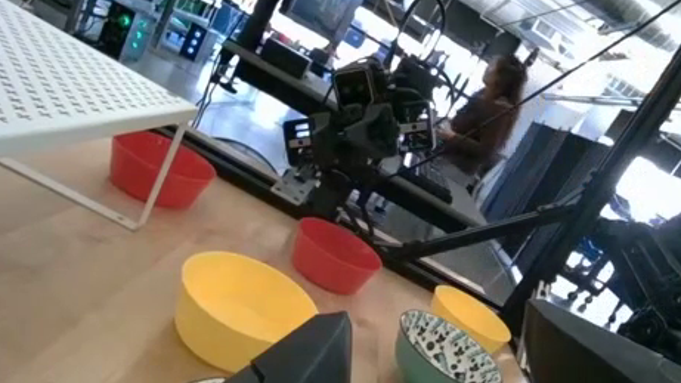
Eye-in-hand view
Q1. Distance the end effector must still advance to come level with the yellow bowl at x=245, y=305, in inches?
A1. 11.0

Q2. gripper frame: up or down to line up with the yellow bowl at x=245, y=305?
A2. down

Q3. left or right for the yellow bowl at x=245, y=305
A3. left

